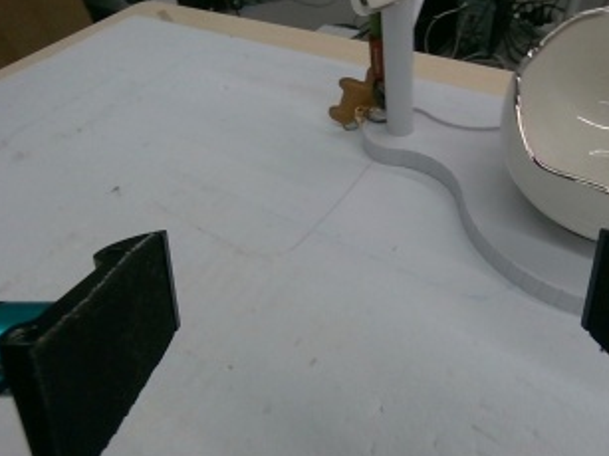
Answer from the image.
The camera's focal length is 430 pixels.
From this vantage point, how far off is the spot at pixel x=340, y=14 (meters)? Close to 2.10m.
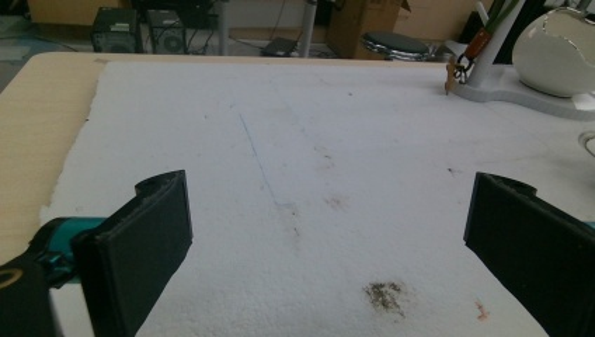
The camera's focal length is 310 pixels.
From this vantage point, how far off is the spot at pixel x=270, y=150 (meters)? Close to 0.26m.
